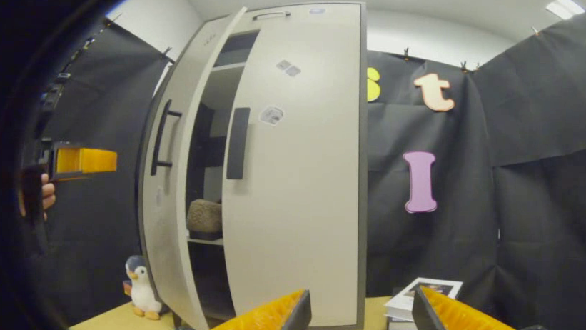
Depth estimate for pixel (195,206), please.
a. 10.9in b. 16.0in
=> b
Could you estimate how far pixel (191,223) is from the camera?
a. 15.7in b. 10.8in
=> a
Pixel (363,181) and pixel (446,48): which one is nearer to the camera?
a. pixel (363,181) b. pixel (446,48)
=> a
